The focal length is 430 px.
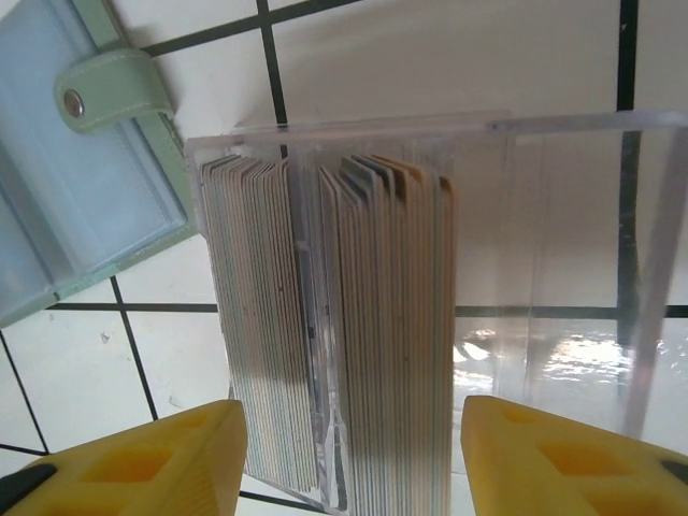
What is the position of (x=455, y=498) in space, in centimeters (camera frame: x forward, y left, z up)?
(16.5, -4.4, -9.3)

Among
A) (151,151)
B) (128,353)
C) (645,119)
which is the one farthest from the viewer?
(128,353)

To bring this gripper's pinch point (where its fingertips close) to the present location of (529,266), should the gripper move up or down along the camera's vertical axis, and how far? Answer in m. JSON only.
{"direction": "up", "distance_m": 0.033}

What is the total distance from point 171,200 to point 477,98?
0.388ft

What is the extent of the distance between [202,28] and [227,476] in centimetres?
13.7

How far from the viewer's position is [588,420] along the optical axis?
138 mm

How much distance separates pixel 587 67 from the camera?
0.360ft

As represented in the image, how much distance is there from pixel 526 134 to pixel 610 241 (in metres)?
0.039

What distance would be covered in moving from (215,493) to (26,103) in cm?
17.4

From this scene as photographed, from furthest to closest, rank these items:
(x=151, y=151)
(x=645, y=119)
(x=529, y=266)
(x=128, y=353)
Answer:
1. (x=128, y=353)
2. (x=151, y=151)
3. (x=529, y=266)
4. (x=645, y=119)

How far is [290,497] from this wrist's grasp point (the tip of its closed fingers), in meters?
0.133

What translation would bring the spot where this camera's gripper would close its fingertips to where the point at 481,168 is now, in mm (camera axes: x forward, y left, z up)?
(33, -39, 62)

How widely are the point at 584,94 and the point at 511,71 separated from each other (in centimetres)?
2.0

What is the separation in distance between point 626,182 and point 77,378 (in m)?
0.261

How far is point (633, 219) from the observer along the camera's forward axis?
0.383 feet

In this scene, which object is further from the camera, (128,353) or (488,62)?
(128,353)

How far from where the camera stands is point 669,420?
12.9 cm

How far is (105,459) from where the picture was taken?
67mm

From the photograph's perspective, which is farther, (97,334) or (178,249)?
(97,334)

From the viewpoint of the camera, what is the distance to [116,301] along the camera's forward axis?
19.8 cm

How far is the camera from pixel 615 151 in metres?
0.113

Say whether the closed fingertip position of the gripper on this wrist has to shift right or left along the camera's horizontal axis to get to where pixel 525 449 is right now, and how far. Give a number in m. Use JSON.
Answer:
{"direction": "right", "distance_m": 0.026}

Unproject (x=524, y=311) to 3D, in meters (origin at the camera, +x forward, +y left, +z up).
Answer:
(0.135, -0.057, -0.015)

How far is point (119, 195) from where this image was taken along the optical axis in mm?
171

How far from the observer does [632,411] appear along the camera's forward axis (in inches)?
5.20

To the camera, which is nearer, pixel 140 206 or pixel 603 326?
pixel 603 326

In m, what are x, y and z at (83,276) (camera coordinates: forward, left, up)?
(0.193, 0.119, -0.006)
